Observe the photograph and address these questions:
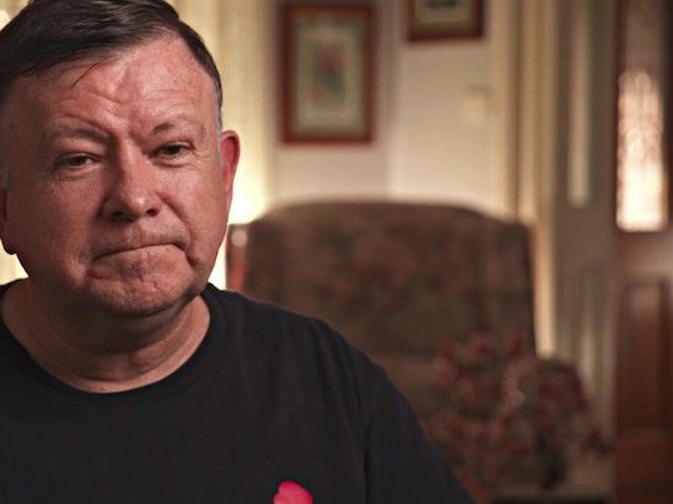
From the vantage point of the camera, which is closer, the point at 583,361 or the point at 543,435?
the point at 543,435

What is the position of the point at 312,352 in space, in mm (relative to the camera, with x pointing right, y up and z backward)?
(-21, -88, -1284)

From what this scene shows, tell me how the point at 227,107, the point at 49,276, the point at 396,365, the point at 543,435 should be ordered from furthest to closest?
1. the point at 227,107
2. the point at 396,365
3. the point at 543,435
4. the point at 49,276

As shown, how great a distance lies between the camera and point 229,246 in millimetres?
4381

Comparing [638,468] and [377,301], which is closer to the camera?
[377,301]

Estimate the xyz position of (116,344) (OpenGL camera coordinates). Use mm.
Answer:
(-172, -72, -1150)

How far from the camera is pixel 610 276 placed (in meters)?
5.11

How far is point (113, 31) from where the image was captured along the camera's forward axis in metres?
1.09

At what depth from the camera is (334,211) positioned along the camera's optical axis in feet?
14.2

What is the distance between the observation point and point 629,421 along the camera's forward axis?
5499mm

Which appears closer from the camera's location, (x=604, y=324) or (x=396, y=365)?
(x=396, y=365)

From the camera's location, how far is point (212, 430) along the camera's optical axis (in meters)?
1.18

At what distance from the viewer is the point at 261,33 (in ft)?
16.6

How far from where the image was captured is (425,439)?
4.22ft

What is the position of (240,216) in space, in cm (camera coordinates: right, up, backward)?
(-33, 12, -506)

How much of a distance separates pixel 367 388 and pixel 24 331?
0.97 feet

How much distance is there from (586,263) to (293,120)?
1.13 metres

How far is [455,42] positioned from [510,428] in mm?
2680

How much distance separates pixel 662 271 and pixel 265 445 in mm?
4543

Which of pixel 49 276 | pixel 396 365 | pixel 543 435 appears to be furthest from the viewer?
pixel 396 365

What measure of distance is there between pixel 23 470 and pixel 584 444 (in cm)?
180

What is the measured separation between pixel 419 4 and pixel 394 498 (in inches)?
166

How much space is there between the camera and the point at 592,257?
5.04m
